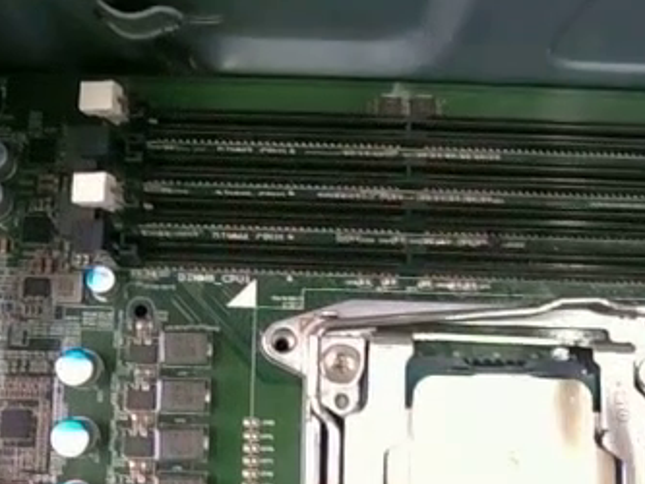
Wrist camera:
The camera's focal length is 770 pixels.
### Estimate the camera's range to pixel (45,291). Roughly is fine.
17 centimeters

### Tell me the distance between the cpu at (504,475) and pixel (109,91). Roughly is fine.
12 centimeters

### Is the distance from the camera to pixel (564,130) smaller than the distance from the camera to pixel (109,91)? True or false?
False

